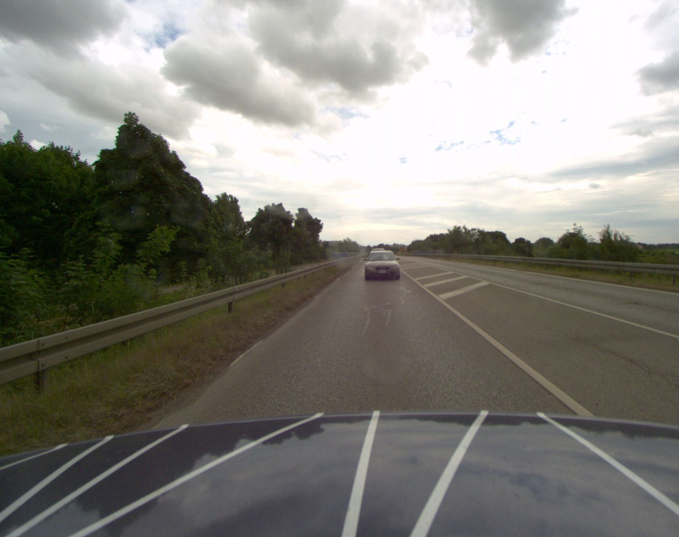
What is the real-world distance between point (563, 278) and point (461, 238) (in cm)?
3436

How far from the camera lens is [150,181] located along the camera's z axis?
13528mm

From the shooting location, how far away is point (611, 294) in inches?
351

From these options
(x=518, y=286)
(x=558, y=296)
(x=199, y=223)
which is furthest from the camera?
(x=199, y=223)

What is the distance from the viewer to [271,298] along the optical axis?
9962mm

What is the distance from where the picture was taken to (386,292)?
12.0 m

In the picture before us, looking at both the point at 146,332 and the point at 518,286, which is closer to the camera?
the point at 146,332

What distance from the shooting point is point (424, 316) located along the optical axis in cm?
755

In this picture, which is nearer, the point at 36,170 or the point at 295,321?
the point at 295,321

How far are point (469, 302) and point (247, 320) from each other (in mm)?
6024

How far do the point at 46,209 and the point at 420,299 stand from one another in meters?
20.0

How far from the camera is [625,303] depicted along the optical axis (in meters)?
7.59

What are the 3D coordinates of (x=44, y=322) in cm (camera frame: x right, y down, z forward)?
(-461, 83, 574)

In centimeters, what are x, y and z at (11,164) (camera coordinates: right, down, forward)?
(-1608, -520, 1770)

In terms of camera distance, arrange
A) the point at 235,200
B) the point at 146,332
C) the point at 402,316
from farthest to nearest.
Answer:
the point at 235,200 > the point at 402,316 > the point at 146,332

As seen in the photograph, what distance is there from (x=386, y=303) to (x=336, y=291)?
3.41 m

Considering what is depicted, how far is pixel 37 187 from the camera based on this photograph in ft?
57.6

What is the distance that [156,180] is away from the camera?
13.7m

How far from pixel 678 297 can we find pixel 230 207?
33.2 metres

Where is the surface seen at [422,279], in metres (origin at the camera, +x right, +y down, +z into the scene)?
(4.37, 0.55, 16.15)

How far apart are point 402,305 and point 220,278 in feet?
22.0

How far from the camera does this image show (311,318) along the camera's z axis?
26.3ft
